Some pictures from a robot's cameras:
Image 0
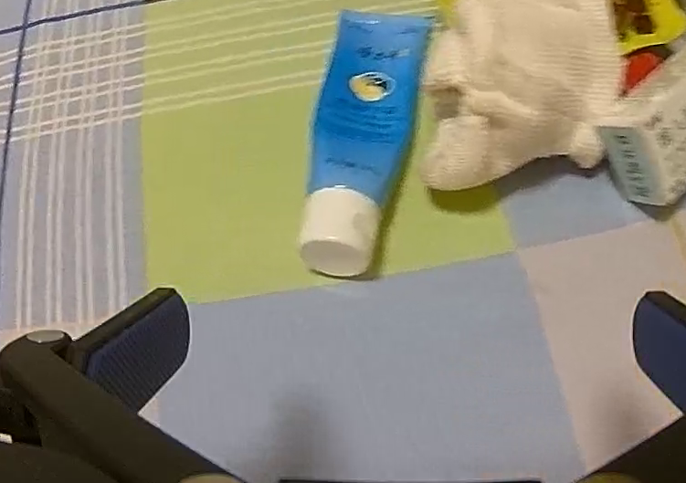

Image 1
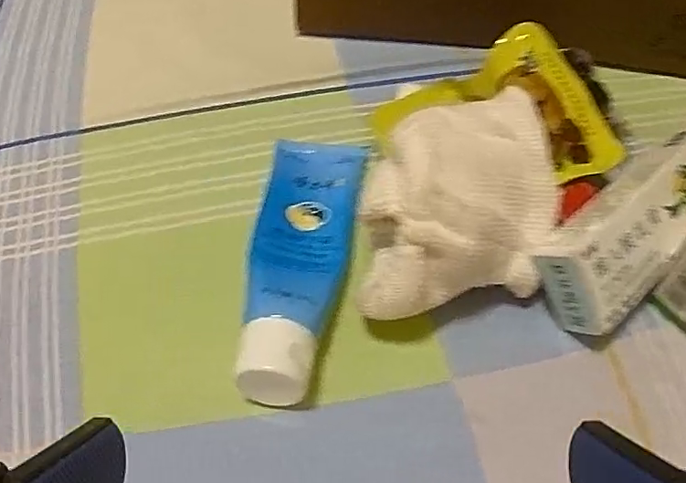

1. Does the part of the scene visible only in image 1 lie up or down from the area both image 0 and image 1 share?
up
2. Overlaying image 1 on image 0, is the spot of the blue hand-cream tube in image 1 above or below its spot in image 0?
below
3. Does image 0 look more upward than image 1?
no
